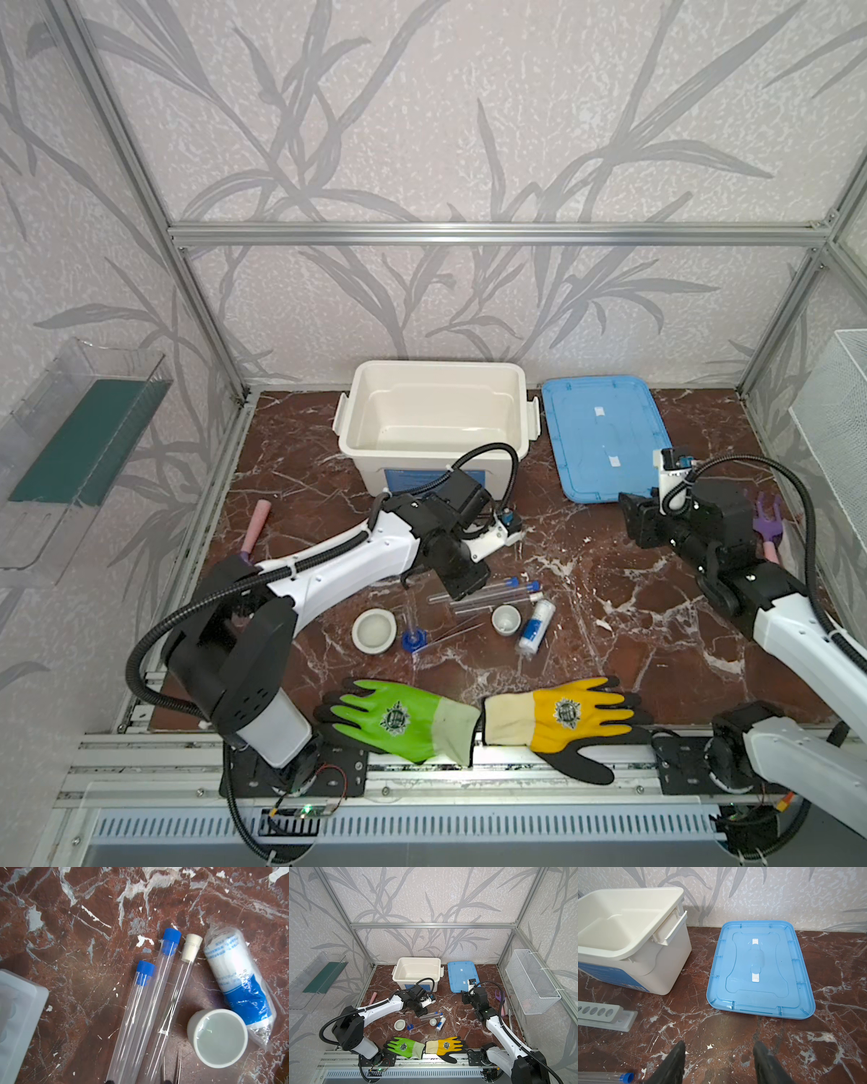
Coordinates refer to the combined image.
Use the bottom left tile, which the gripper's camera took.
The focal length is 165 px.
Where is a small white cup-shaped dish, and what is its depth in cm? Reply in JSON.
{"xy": [217, 1037], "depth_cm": 15.0}
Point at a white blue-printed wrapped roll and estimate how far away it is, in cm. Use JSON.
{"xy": [238, 982], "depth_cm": 14.0}
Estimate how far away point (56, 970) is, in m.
0.157
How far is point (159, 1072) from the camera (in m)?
0.171
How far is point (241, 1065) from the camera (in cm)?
17.7
